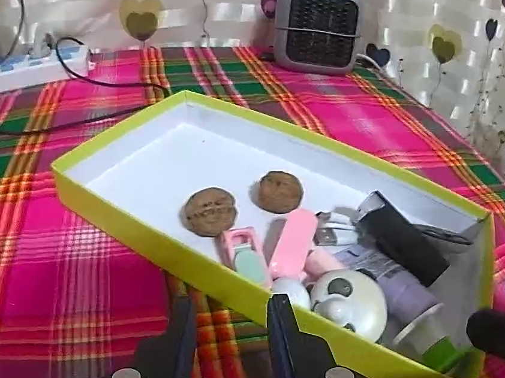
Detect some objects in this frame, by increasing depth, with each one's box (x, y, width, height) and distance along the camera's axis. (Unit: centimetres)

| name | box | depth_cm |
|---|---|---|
| white round object | [310, 270, 77, 73] | 17.3 |
| white round object | [271, 277, 40, 33] | 17.6 |
| pink plastic object | [220, 227, 52, 61] | 20.0 |
| pink plastic object | [269, 209, 49, 70] | 20.1 |
| pink plastic object | [304, 247, 41, 33] | 20.1 |

